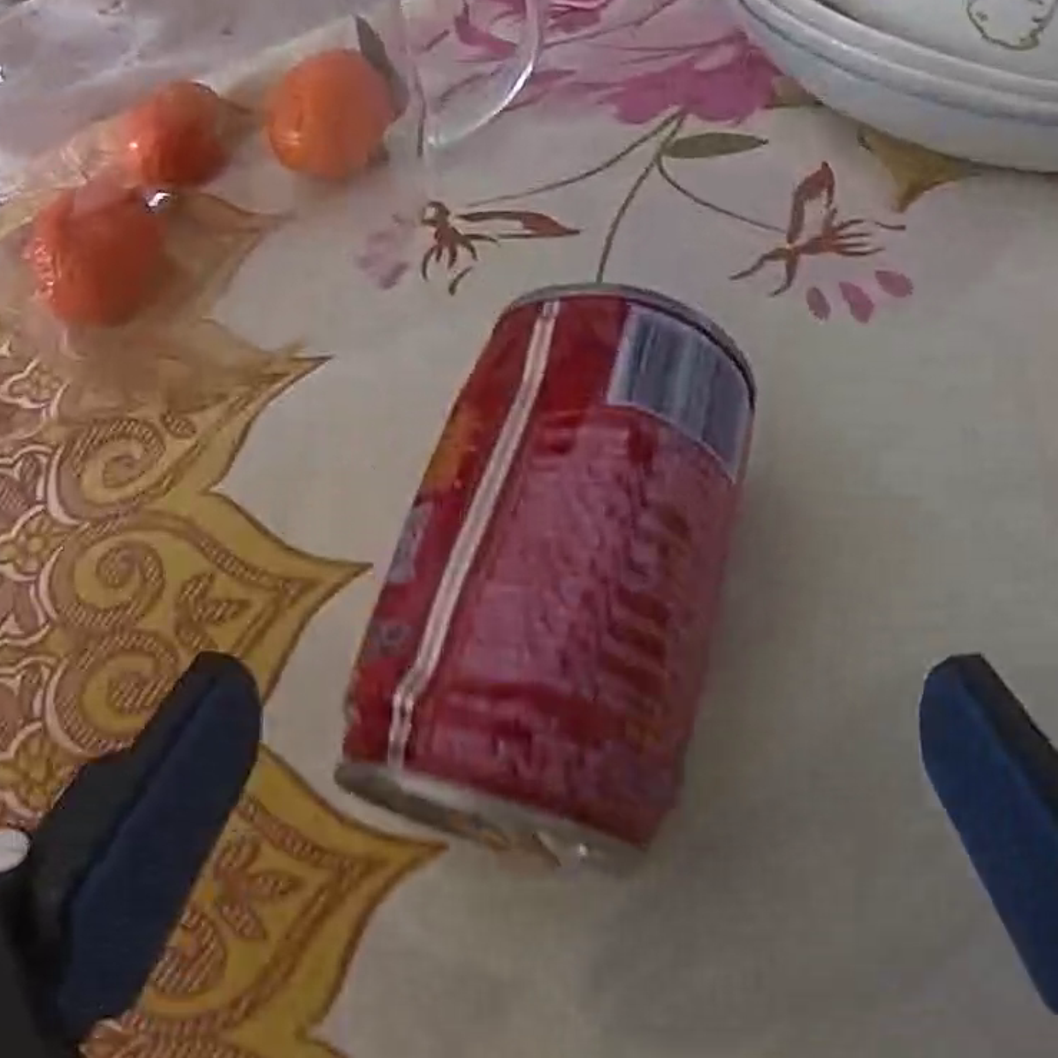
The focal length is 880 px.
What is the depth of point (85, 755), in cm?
15.4
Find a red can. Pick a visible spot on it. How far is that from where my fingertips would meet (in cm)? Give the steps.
Where the fingertips would meet: at (586, 656), depth ≈ 13.1 cm
Red can: at (526, 686), depth ≈ 10.8 cm
Forward = object depth - fingertip depth = 10.8 - 13.1 = -2.3 cm
Right of the fingertips ≈ -0.7 cm
Down from the fingertips ≈ -0.2 cm
Straight-line distance = √(forward² + right² + down²) = √((-2.3)² + (-0.7)² + (-0.2)²) = 2.4 cm
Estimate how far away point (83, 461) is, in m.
0.200
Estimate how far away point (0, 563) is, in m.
0.185
